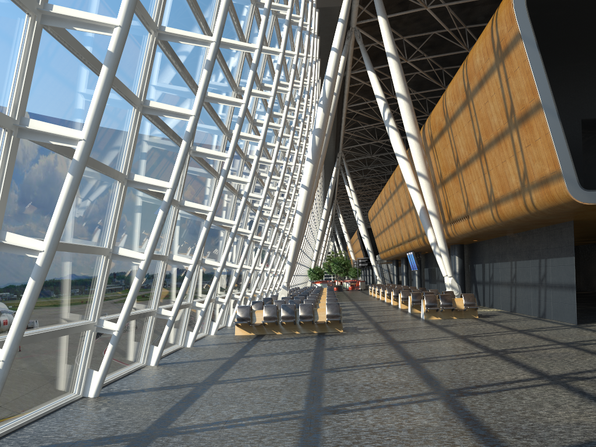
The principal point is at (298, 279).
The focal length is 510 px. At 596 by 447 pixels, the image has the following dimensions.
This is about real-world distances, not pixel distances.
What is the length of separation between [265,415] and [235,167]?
33.1ft

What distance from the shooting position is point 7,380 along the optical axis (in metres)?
5.85

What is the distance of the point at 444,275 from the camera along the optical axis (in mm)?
23718

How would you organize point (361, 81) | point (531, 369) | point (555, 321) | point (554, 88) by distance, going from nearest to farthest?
point (531, 369), point (555, 321), point (554, 88), point (361, 81)

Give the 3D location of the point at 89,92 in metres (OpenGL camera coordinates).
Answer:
(-2.54, 2.27, -6.26)

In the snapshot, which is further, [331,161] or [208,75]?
[331,161]

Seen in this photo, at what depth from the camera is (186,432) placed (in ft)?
18.8

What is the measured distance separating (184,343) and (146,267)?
582 cm

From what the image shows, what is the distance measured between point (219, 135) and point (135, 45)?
5.37 m

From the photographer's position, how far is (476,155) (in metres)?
16.3

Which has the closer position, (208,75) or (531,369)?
(208,75)

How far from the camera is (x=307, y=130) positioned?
2363 cm

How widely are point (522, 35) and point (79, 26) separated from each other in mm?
10064

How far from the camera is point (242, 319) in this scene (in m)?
15.5

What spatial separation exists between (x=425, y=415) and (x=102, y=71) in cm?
504

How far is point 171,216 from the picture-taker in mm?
10259

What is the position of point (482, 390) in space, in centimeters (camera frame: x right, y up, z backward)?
(259, -156, -721)

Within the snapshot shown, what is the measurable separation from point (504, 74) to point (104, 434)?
12143mm

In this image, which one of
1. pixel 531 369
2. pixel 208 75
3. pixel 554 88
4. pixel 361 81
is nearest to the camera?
pixel 208 75

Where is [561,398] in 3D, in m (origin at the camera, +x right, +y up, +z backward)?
(3.38, -1.53, -6.57)

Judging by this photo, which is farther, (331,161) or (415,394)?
(331,161)

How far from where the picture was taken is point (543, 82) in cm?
1138

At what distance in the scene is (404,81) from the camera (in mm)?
21050
